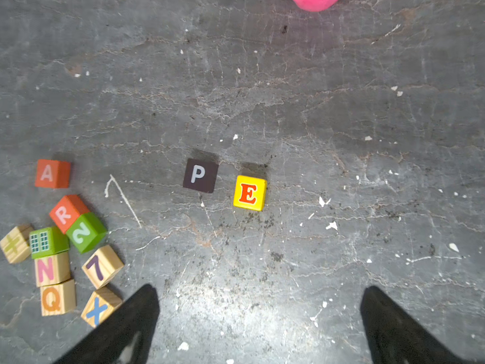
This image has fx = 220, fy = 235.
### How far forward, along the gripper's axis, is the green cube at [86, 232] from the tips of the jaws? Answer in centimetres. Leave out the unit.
12.6

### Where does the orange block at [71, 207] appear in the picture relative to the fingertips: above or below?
above

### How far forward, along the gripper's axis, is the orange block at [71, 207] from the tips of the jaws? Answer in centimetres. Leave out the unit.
14.1

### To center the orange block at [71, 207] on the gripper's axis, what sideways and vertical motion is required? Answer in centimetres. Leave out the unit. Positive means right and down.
-21.6, 6.2

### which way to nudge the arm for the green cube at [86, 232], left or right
left

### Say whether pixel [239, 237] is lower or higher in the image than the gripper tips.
higher

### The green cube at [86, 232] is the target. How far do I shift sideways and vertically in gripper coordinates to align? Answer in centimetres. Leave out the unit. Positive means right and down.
-19.5, 8.2

